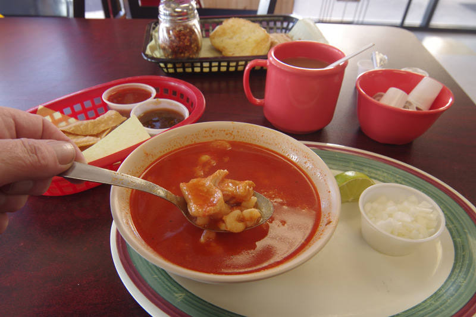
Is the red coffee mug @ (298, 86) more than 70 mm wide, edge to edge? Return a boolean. true
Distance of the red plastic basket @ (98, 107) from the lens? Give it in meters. Estimated at 0.433 m.
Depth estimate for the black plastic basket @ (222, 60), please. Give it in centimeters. Maybe 48.4 cm.
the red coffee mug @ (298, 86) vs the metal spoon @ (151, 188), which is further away Farther: the red coffee mug
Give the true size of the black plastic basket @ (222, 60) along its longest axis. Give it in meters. Approximately 0.216 m.
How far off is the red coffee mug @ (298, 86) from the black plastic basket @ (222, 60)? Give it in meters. That's roughly 0.164 m.
